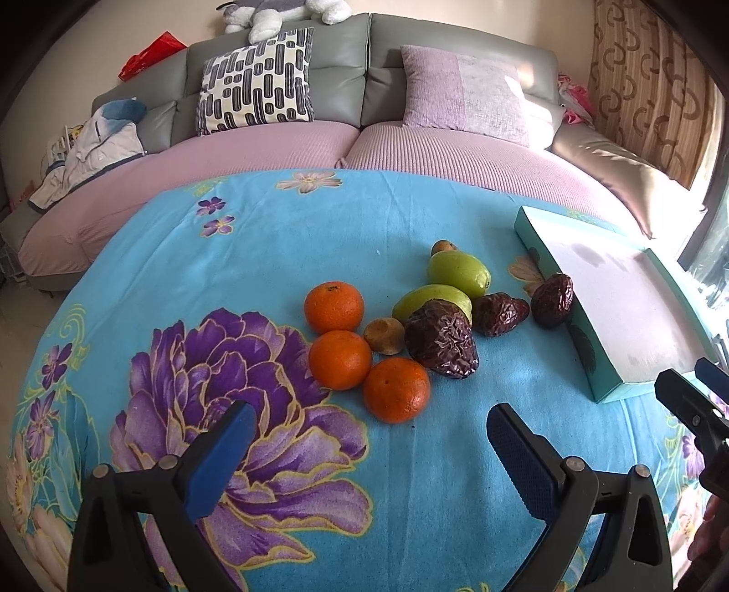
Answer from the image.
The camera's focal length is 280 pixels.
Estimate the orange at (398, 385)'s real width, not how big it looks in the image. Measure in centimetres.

3.5 cm

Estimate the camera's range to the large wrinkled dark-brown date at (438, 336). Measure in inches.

5.5 in

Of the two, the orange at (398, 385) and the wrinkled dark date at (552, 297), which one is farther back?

the wrinkled dark date

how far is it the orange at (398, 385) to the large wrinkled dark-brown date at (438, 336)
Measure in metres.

0.032 m

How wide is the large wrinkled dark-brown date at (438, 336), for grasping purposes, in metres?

0.038 m

